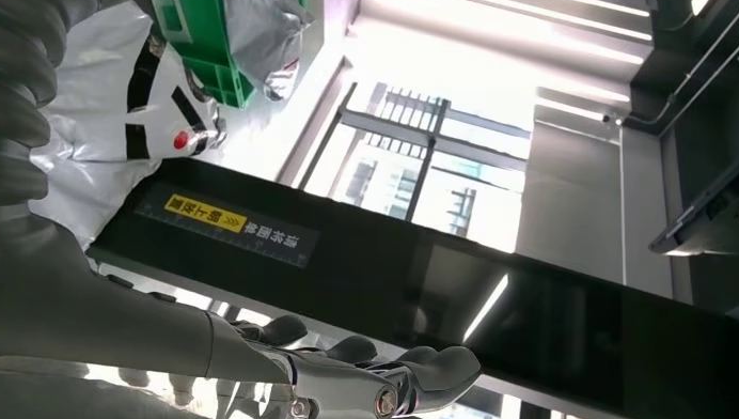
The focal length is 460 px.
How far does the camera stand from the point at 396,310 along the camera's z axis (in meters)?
0.470

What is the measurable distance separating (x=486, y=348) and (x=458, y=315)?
0.137ft

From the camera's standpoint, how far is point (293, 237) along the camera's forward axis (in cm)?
50.9

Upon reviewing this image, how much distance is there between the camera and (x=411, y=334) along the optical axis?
458 millimetres

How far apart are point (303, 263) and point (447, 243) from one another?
6.41 inches

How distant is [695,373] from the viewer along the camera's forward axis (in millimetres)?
451

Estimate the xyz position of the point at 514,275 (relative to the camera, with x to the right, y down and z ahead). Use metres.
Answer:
(0.158, 0.072, 0.503)

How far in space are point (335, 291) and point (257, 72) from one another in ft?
1.127

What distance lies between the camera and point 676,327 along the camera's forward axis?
1.569ft

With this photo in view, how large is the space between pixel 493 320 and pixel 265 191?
11.55 inches

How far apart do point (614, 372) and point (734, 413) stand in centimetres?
11.0

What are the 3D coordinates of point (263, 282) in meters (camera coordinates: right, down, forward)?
(-0.111, 0.077, 0.474)

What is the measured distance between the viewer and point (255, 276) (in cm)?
47.8

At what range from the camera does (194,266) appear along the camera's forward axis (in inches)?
18.74

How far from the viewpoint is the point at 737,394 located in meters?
0.441

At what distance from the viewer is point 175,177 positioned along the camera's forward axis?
543 millimetres

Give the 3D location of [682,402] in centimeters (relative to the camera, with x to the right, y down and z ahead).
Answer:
(29.8, 18.4, 43.4)

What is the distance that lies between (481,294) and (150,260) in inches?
13.83
